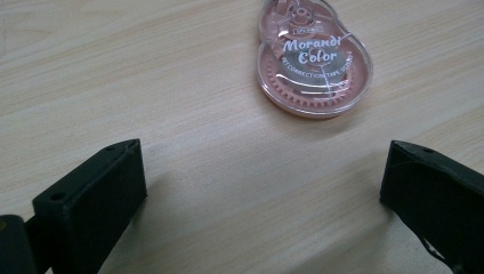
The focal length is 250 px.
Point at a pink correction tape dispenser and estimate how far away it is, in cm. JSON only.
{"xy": [315, 65], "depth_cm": 10.3}
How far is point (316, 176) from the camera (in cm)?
9.9
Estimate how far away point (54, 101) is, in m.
0.116
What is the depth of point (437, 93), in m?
0.117
